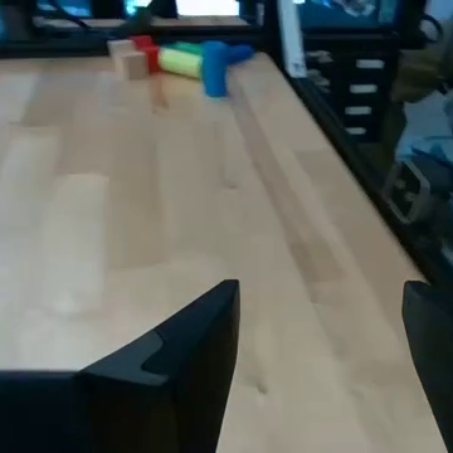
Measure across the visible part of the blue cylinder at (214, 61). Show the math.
Real size ≈ 6.5 cm
Edge pixels: (214, 42), (214, 96)
Apparent size = 96 - 42 = 54 px
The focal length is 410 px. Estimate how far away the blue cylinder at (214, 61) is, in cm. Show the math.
Distance = focal length × real size / apparent size = 410 × 6.5 / 54 = 49.4 cm
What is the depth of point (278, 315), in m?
0.27
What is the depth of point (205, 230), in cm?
32.8
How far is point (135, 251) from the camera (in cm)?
30.6
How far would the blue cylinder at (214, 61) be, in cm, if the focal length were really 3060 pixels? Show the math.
Distance = focal length × real size / apparent size = 3060 × 6.5 / 54 = 368.3 cm
